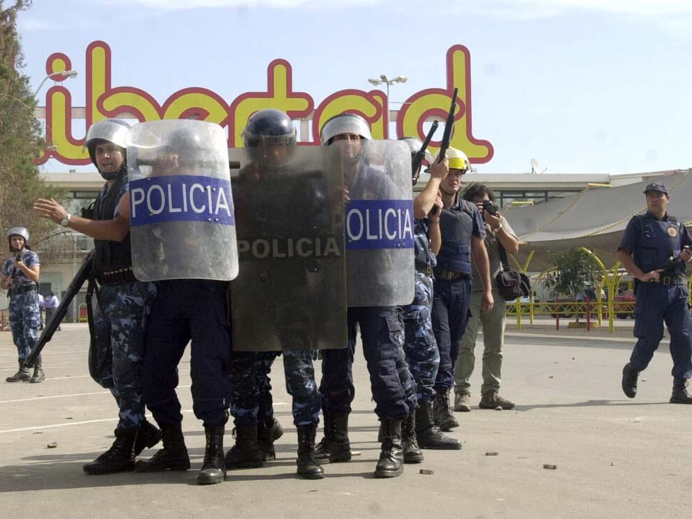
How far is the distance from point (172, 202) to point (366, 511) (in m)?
1.73

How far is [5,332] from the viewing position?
3730cm

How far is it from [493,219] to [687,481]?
146 inches

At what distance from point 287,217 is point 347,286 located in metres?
0.49

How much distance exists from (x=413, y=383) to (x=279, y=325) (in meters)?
0.91

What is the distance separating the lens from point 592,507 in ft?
16.1

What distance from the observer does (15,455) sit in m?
6.69

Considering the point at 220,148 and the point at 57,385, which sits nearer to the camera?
the point at 220,148

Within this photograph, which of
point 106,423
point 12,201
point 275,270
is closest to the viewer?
point 275,270

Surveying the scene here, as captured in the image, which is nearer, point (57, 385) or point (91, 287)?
point (91, 287)

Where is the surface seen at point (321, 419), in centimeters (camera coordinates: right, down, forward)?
(-17, 112, 822)

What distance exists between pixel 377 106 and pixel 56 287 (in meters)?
30.0

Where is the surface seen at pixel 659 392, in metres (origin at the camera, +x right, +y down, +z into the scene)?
(2.86, 1.22, 10.69)

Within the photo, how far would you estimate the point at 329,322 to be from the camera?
5.68 m

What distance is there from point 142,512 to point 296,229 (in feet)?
5.14

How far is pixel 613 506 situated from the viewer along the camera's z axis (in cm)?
493

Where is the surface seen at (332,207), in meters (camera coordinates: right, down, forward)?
(-0.06, -0.25, 5.64)

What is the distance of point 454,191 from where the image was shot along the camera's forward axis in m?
7.95

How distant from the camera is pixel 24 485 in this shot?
18.2 feet

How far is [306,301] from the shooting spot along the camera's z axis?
5670 millimetres

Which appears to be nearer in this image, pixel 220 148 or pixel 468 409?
pixel 220 148

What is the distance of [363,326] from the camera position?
5.94m

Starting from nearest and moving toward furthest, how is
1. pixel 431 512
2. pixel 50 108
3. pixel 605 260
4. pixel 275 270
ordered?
pixel 431 512
pixel 275 270
pixel 605 260
pixel 50 108
